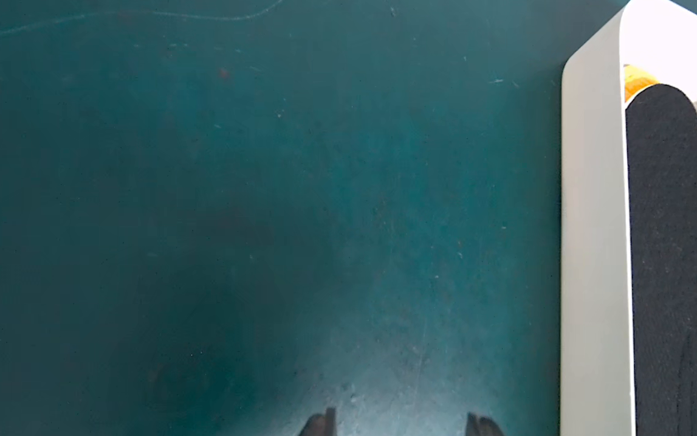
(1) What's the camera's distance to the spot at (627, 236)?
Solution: 141 mm.
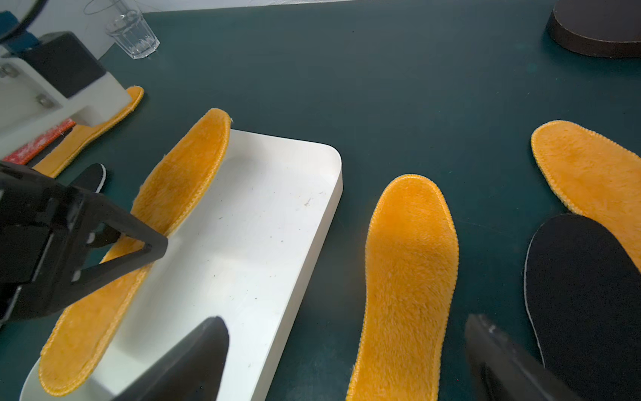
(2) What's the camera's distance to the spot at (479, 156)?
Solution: 261 mm.
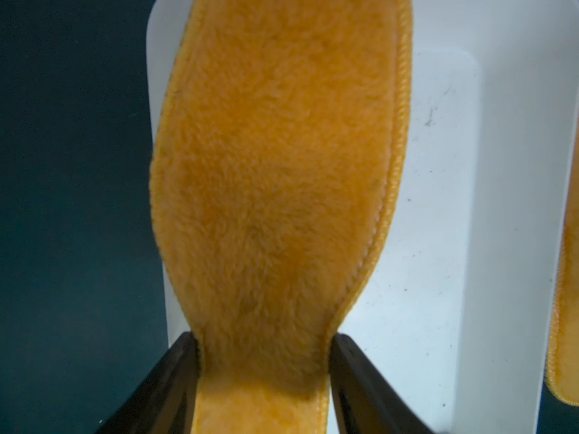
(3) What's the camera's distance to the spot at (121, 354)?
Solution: 145 mm.
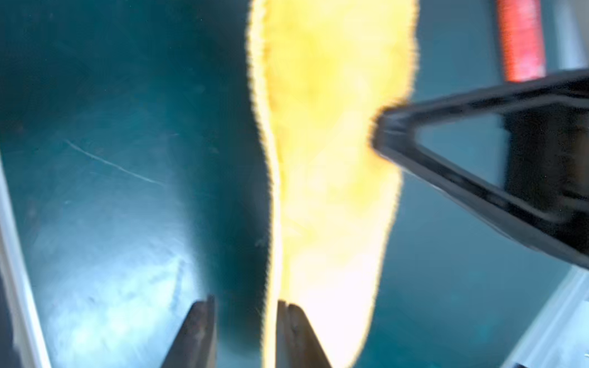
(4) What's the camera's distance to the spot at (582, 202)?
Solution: 140 mm.
